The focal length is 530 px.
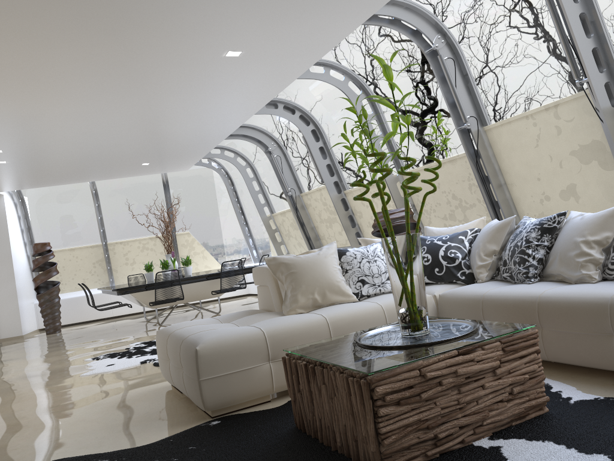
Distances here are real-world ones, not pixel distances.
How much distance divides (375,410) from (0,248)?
10636 mm

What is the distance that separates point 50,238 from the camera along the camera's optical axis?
39.1 ft

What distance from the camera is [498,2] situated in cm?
492

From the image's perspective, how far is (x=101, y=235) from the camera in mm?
11867

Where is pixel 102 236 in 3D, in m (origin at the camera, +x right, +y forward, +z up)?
(-4.61, 11.96, -0.13)

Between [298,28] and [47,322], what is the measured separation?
8.43 meters

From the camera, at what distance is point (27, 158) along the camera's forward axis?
804cm

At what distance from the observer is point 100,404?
408 cm

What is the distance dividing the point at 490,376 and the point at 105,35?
386cm

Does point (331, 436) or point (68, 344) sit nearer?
point (331, 436)

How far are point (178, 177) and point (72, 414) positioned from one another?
8788mm

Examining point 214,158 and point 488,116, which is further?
point 214,158

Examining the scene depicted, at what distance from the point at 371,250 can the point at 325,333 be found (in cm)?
102

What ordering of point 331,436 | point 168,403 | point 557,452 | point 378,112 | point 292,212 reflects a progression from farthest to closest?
1. point 292,212
2. point 378,112
3. point 168,403
4. point 331,436
5. point 557,452

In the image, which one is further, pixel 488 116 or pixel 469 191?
pixel 469 191

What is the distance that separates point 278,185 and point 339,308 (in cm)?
697

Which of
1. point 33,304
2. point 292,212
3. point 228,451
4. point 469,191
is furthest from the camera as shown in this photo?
point 33,304

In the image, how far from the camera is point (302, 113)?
27.4ft

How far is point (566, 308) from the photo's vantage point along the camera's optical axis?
2989 mm

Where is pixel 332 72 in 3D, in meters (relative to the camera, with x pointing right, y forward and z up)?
(0.34, 7.05, 2.09)

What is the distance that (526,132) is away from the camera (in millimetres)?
5234

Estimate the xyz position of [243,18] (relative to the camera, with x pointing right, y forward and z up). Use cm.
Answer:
(-52, 441, 176)

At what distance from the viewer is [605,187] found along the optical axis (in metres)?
4.79
